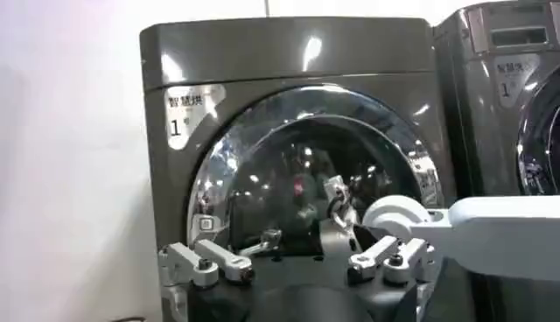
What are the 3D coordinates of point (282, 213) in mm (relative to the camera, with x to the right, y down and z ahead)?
(8, 107, 597)

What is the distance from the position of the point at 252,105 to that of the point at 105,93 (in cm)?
99.9

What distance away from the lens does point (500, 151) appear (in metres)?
0.663

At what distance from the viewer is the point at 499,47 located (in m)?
0.673

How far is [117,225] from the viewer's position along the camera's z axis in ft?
4.084

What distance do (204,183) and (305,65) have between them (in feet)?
1.043

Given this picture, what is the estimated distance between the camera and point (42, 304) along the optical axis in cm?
118.3

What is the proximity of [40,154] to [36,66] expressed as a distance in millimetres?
376

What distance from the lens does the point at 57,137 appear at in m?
1.220

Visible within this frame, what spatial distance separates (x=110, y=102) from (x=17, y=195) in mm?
531

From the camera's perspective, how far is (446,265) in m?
0.653

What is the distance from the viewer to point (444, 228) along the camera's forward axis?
1.144 feet

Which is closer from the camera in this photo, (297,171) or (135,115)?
(297,171)

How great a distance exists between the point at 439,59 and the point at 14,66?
1596 mm

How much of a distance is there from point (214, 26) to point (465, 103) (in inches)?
23.71

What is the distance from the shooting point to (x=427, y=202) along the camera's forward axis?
0.588 metres

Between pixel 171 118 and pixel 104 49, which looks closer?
pixel 171 118

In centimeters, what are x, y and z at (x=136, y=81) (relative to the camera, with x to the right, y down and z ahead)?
(-63.4, -35.5, 128.2)

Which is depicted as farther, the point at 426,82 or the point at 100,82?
the point at 100,82

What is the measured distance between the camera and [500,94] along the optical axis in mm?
673

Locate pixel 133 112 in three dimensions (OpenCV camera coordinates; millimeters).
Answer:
(-642, -217, 1276)
